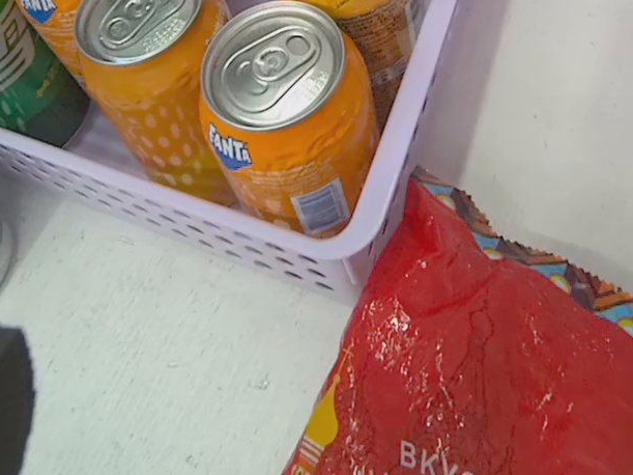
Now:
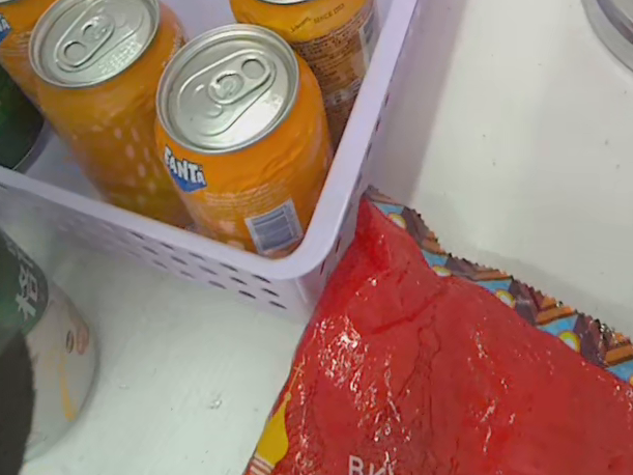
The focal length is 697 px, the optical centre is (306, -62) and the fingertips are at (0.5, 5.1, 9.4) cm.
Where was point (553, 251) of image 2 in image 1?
[610, 235]
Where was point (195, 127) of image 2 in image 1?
[239, 104]
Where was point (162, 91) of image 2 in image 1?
[206, 69]
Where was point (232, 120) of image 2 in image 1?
[277, 97]
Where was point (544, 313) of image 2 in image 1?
[602, 299]
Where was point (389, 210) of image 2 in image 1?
[437, 191]
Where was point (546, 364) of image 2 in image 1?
[605, 352]
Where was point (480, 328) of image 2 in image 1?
[534, 313]
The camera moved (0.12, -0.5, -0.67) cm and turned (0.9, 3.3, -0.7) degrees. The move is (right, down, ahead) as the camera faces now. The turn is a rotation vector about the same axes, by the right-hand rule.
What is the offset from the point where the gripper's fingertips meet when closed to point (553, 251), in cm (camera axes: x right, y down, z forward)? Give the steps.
Same point in image 1: (610, 235)
Lens distortion: small
With the camera's turn undone = (610, 235) rotated by (-0.9, -3.3, 0.7) degrees = (562, 244)
Parallax in x = 562 − 553 = 9 px, too small to triangulate
Estimated depth ≈ 31.4 cm
Right of the camera ≈ 11.1 cm
Down from the camera ≈ 13.1 cm
From the fingertips = (right, down, depth) − fingertips = (11.1, 13.1, 31.4) − (0.5, 5.1, 9.4) = (10.6, 8.0, 22.0) cm
Would the fingertips close on that exact spot? no
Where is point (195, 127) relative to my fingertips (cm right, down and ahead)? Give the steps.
Same point in image 1: (239, 104)
Lens distortion: small, but non-square pixels can throw off triangulation
Estimated depth ≈ 24.9 cm
Right of the camera ≈ -4.0 cm
Down from the camera ≈ 6.3 cm
From the fingertips = (right, down, depth) − fingertips = (-4.0, 6.3, 24.9) − (0.5, 5.1, 9.4) = (-4.5, 1.2, 15.5) cm
Would the fingertips close on that exact spot? no
